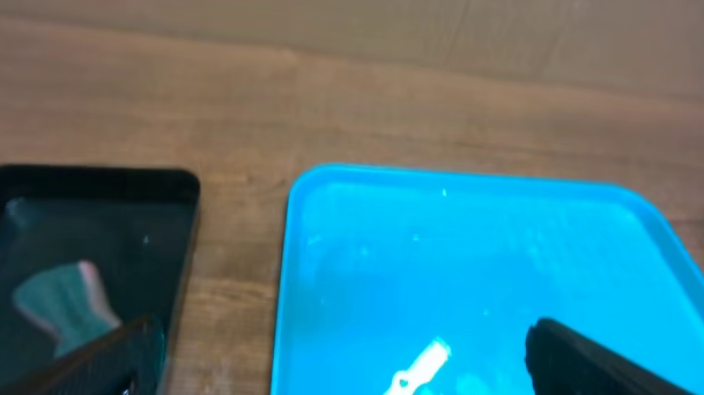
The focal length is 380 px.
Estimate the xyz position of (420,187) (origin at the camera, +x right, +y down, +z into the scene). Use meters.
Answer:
(0.074, -0.011, 0.409)

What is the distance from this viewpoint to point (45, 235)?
32.1 centimetres

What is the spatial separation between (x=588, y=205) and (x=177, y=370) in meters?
0.444

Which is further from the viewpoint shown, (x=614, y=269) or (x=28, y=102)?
(x=28, y=102)

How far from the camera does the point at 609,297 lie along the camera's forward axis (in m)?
0.357

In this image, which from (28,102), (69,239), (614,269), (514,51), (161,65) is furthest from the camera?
(514,51)

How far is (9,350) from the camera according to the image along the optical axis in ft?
0.863

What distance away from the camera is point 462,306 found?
13.04 inches

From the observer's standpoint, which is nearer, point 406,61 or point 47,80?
point 47,80

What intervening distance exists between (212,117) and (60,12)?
305 mm

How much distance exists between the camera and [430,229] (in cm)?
37.9

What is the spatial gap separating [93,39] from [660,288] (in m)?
0.741

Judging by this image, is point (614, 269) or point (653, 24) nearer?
point (614, 269)

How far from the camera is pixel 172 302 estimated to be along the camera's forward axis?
0.300 m

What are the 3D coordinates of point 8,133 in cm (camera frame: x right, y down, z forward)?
(-36.4, -6.8, 39.0)

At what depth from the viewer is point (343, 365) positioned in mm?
287

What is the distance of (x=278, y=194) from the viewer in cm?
38.4

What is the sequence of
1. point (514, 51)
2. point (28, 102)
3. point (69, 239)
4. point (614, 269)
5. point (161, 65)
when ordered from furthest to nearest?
point (514, 51), point (161, 65), point (28, 102), point (614, 269), point (69, 239)

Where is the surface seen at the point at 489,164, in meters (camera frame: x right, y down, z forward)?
(0.165, -0.039, 0.452)

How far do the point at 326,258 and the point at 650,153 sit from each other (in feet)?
1.537

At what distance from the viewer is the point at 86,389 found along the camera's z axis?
2.61 inches

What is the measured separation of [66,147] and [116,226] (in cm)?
12.9

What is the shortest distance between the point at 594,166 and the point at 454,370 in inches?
13.18
